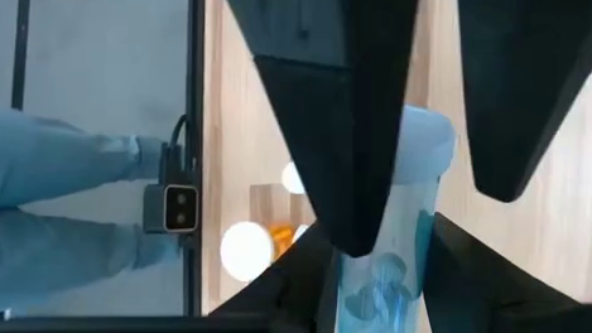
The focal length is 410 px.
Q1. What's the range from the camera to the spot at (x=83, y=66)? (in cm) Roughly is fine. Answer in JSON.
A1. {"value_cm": 165}

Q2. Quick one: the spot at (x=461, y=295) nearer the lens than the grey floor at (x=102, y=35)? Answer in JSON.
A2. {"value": true}

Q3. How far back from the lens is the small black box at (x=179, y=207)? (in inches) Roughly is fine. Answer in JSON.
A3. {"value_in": 16}

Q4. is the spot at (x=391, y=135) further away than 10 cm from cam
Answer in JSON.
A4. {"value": false}

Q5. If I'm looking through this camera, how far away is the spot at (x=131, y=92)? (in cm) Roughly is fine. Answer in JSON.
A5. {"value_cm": 155}

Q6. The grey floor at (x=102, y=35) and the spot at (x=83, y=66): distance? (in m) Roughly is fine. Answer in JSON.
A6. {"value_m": 0.14}

